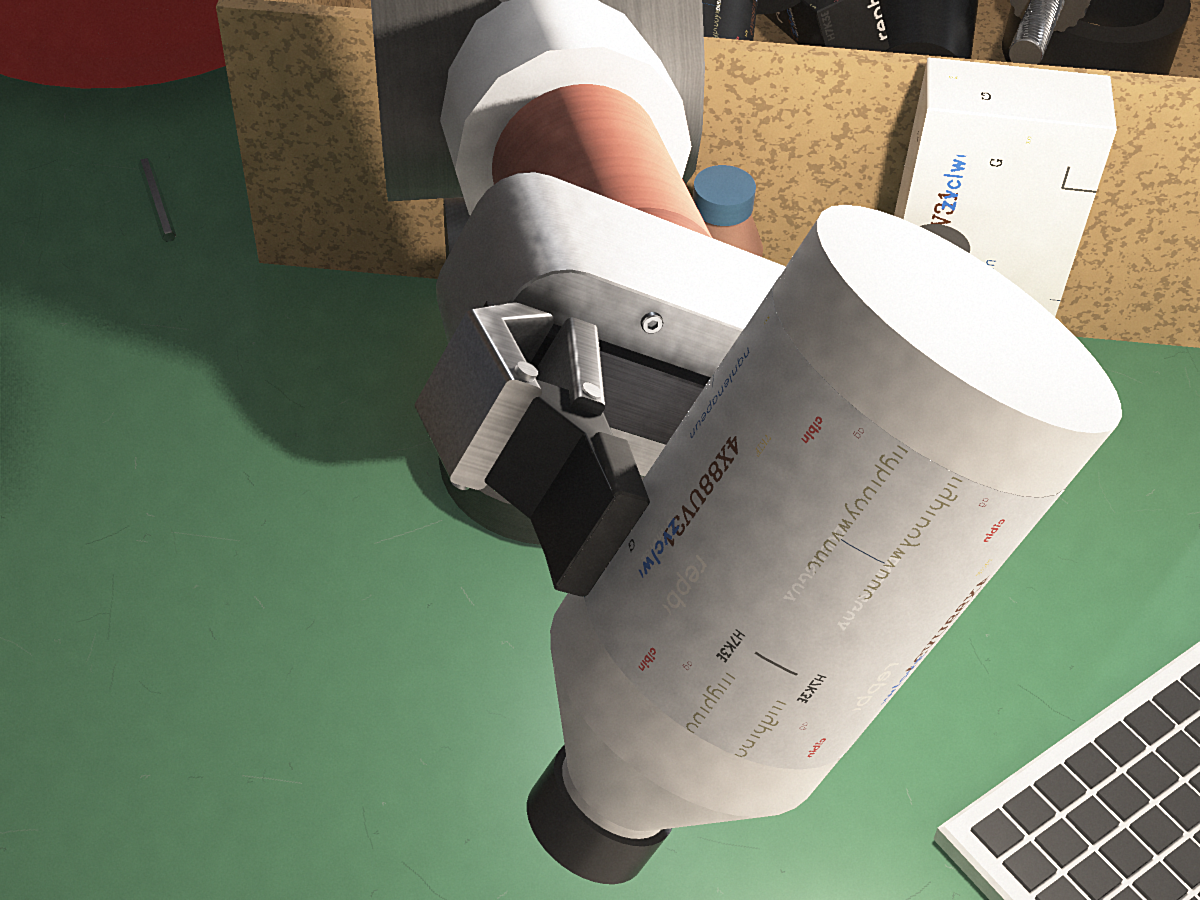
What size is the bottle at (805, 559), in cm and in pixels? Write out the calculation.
True size ≈ 15.3 cm
Endpoints: (589, 879), (999, 274)
Apparent size = sqrt((999 - 589)^2 + (879 - 274)^2) = 731 px
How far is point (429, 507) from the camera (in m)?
0.834
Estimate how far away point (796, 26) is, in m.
1.003
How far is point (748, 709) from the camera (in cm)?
30.9
